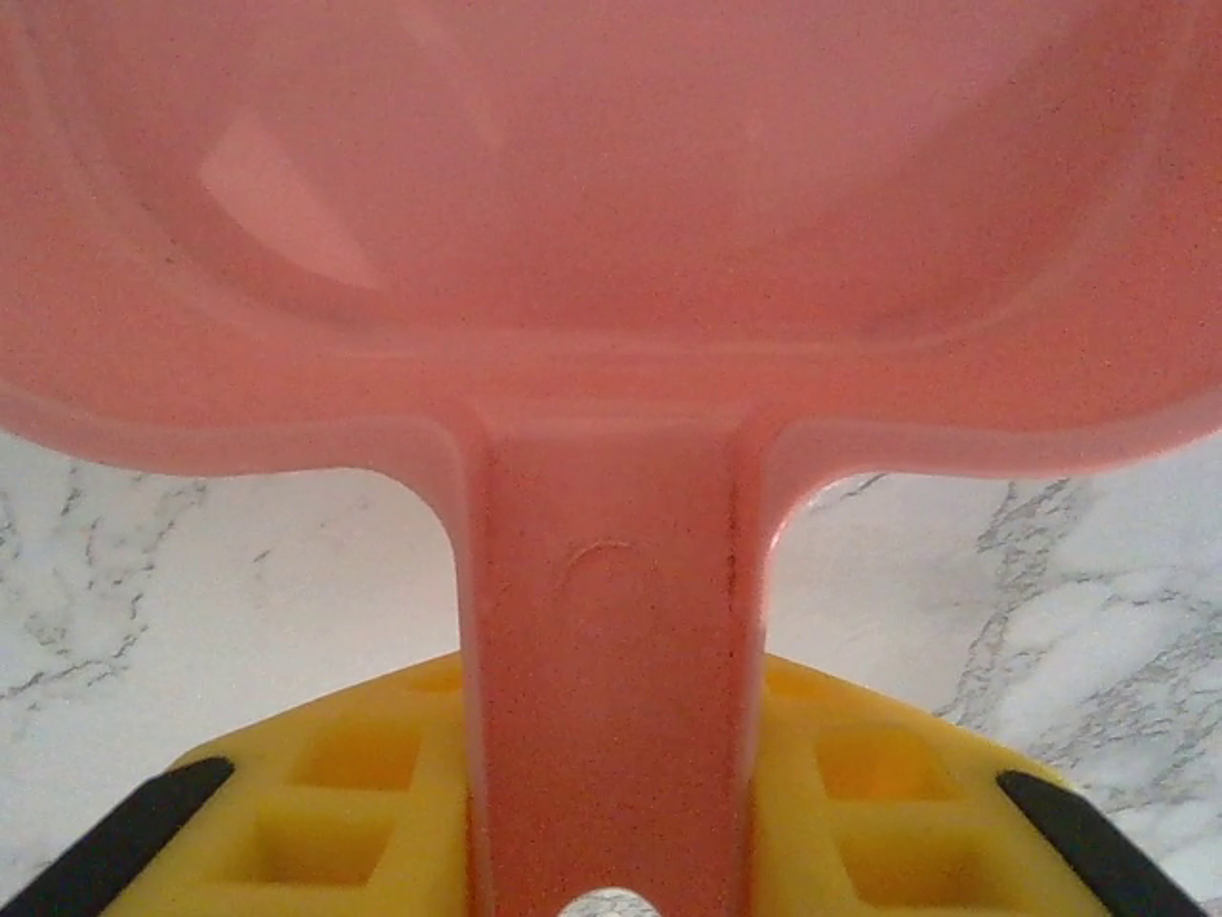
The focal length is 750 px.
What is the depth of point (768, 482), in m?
0.058
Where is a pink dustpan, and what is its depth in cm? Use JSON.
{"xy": [617, 276], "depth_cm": 8.7}
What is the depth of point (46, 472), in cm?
11.8
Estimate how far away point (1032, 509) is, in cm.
11.7
